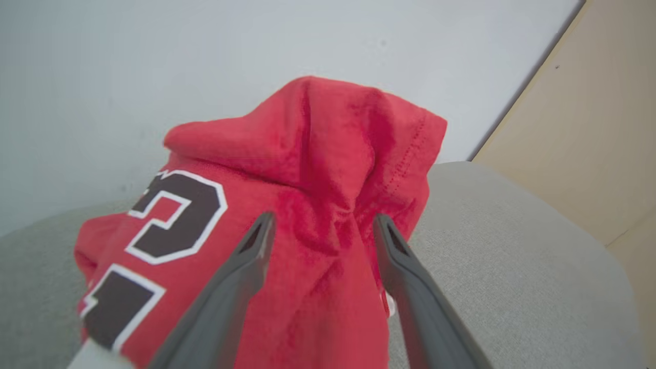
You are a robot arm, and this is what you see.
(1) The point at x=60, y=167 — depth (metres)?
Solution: 0.295
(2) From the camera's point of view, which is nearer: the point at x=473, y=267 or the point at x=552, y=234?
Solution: point at x=473, y=267
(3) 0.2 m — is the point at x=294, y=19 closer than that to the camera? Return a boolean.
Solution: false
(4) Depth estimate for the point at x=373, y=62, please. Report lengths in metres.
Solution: 0.430
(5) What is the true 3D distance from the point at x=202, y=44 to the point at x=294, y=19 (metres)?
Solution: 0.122
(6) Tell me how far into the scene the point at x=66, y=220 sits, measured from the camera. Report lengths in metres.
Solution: 0.196
